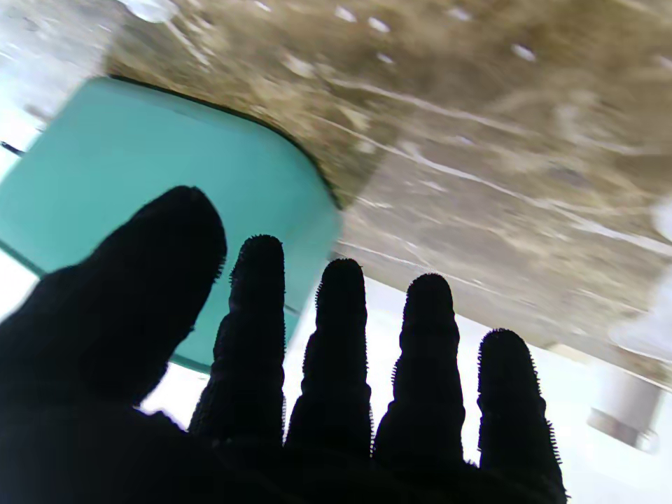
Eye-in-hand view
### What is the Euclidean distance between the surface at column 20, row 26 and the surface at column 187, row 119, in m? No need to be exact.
About 0.17 metres

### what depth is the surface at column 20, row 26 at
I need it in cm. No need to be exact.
About 28 centimetres

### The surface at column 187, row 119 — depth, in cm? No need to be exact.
About 25 centimetres

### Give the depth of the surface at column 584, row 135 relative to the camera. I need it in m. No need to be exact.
About 0.15 metres

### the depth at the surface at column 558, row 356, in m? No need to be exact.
About 0.47 metres

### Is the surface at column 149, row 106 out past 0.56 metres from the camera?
No

